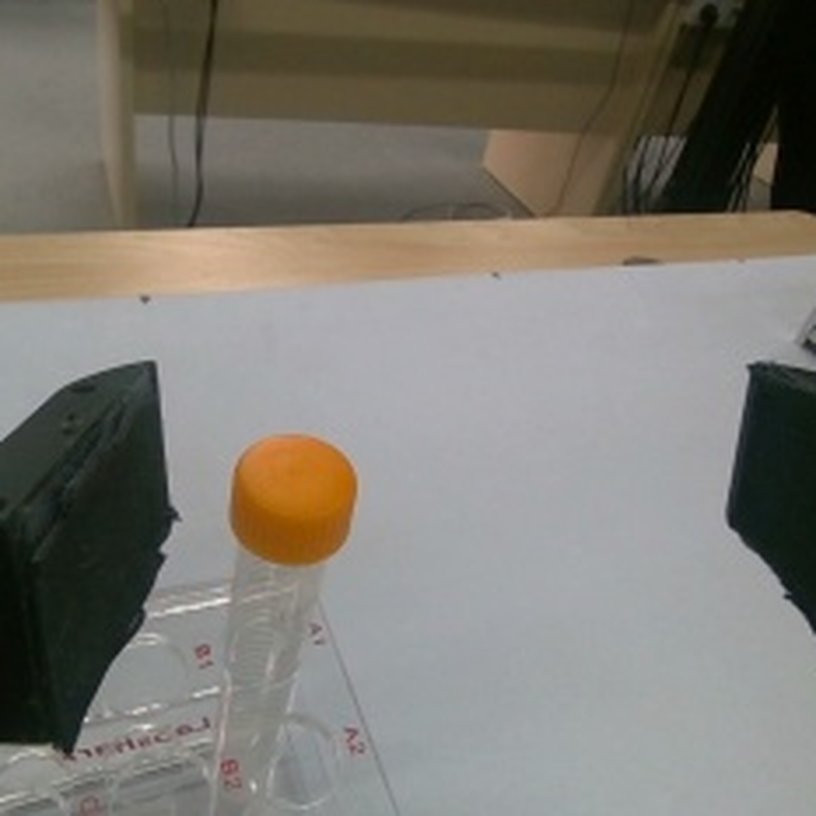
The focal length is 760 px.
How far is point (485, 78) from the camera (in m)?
1.60
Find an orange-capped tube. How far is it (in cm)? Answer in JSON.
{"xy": [295, 474], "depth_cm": 12.7}
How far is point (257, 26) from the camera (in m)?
1.40
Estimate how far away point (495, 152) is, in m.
2.35
